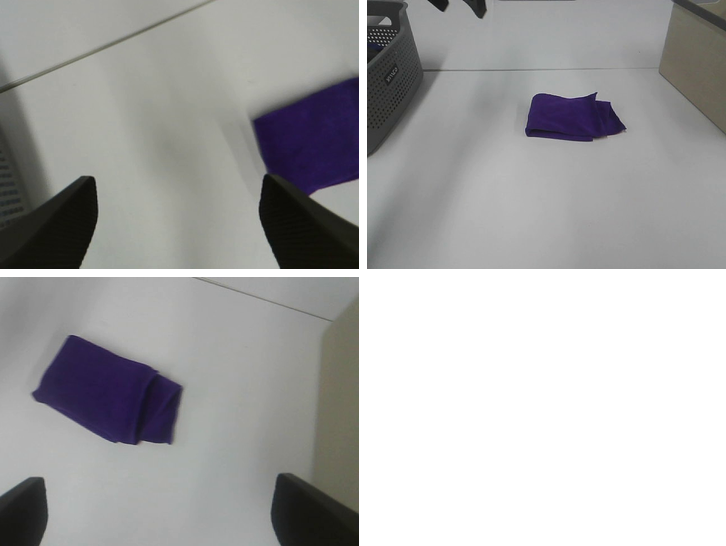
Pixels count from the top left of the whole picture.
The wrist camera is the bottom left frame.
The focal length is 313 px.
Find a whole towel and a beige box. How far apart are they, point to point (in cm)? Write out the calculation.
Whole towel: at (108, 391), depth ≈ 45.5 cm
Beige box: at (337, 389), depth ≈ 40.8 cm
Difference in the image plane ≈ 30.4 cm
Depth difference = 45.5 - 40.8 = 4.7 cm
Distance = sqrt(difference in the image plane^2 + depth difference^2) = sqrt(30.4^2 + 4.7^2) = 30.8 cm
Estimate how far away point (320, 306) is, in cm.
49.9
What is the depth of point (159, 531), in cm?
43.8
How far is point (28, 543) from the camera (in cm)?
10.4
